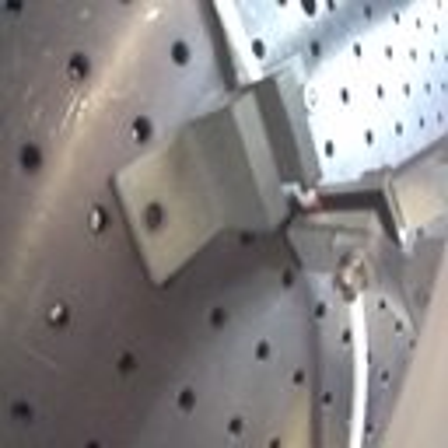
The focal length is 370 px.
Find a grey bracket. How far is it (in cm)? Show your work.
Location: (225, 169)
Endpoints: (128, 221), (311, 133)
Apparent size = √((311 - 128)² + (221 - 133)²) = 203 px
Real size ≈ 5.8 cm
Depth = focal length × real size / apparent size = 370 × 5.8 / 203 = 10.6 cm
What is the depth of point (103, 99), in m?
0.10
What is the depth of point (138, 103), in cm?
10.7
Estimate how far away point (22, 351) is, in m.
0.09
